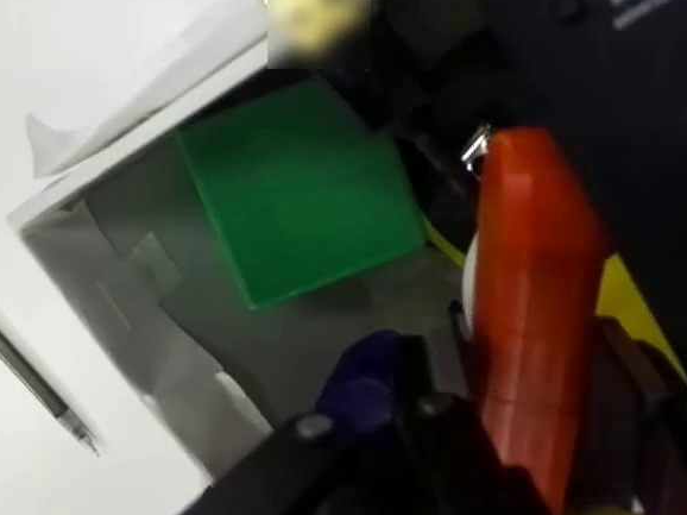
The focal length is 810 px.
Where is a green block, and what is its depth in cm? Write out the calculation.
Pixel: (303, 187)
Edge pixels: (268, 95), (337, 280)
Apparent size = sqrt((337 - 268)^2 + (280 - 95)^2) = 197 px
True size: about 4.6 cm
Distance from the camera = focal length * true size / apparent size = 810 * 4.6 / 197 = 18.9 cm
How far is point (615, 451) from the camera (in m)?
0.142
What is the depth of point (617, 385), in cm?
14.1
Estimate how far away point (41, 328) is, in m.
0.404
